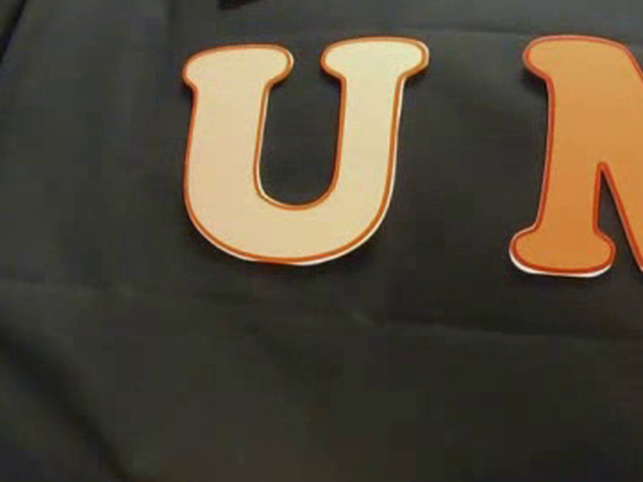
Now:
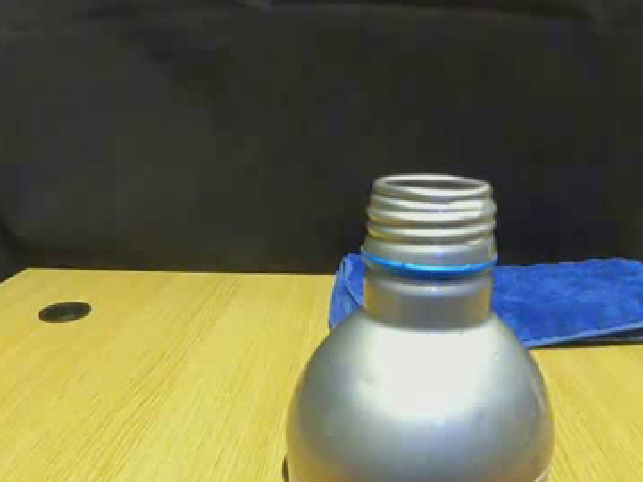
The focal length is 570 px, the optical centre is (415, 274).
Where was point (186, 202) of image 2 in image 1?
[287, 472]
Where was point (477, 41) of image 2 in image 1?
[547, 358]
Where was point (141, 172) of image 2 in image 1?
[250, 443]
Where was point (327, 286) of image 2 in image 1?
out of view
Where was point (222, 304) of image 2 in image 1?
out of view
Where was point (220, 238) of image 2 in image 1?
out of view
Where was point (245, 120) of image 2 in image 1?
[345, 414]
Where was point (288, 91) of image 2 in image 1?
[384, 394]
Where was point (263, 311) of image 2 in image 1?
out of view
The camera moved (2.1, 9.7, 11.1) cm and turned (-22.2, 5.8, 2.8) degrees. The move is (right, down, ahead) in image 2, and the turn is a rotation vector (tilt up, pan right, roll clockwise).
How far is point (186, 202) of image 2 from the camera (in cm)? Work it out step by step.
In image 1: (287, 472)
Lens distortion: too large to triangulate
Depth: about 50.0 cm
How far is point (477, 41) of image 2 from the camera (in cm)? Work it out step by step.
In image 1: (547, 358)
Lens distortion: too large to triangulate
Depth: about 44.5 cm
